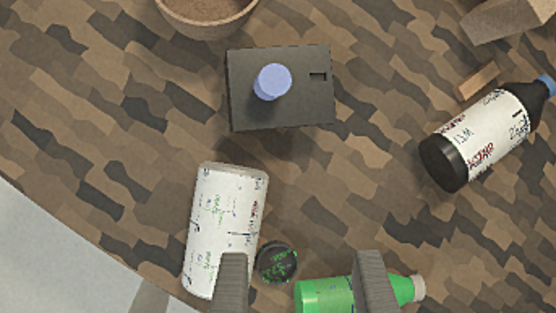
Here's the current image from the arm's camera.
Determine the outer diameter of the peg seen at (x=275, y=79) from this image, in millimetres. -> 26 millimeters
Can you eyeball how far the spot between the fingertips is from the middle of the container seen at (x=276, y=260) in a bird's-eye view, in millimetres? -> 84 millimeters
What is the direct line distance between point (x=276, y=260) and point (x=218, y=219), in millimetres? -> 105 millimeters
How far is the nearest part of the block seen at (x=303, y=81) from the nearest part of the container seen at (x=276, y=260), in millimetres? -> 114 millimeters
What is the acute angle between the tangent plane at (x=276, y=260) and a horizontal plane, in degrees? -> 0 deg
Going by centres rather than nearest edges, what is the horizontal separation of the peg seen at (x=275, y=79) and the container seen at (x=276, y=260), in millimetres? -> 174 millimeters
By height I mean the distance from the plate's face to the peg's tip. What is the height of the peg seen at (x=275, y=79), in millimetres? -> 40 millimeters
